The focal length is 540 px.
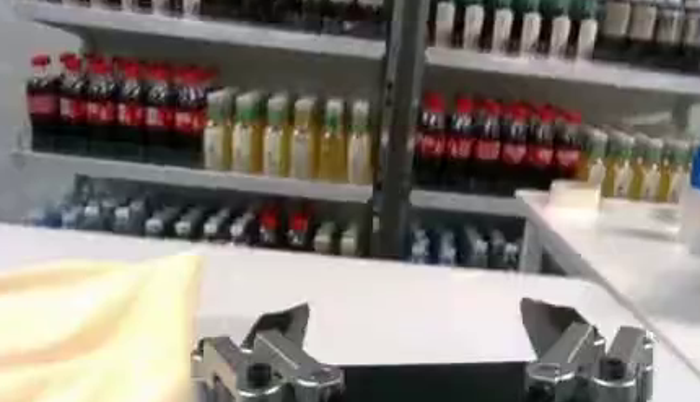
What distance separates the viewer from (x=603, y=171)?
1.352m

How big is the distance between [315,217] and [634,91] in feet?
3.457

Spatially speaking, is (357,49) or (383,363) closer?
(383,363)

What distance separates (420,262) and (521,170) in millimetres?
361

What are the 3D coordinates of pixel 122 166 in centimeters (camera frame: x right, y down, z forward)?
(-55.1, -8.4, 137.9)

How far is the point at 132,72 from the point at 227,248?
0.966m

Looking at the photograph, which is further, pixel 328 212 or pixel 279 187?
pixel 328 212

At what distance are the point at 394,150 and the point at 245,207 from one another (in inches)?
21.75

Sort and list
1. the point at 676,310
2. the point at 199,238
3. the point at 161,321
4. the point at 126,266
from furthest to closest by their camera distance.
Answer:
the point at 199,238 > the point at 676,310 > the point at 126,266 > the point at 161,321

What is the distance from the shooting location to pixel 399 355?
16.58 inches

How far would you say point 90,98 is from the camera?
4.591ft

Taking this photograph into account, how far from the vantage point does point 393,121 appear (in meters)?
1.256

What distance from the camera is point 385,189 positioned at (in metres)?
1.288

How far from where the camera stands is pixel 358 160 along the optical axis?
138.7cm

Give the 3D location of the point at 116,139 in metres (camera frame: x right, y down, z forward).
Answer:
(-0.589, -0.157, 1.434)

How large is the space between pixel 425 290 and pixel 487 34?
1.000 metres

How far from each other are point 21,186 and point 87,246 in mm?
1060

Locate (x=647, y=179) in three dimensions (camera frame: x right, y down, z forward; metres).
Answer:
(0.782, -0.056, 1.343)

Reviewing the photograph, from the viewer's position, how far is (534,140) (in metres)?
1.362

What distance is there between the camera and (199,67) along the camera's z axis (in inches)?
64.17

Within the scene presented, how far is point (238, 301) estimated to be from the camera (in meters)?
0.496

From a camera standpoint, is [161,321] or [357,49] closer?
[161,321]

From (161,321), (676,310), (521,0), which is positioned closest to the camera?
(161,321)
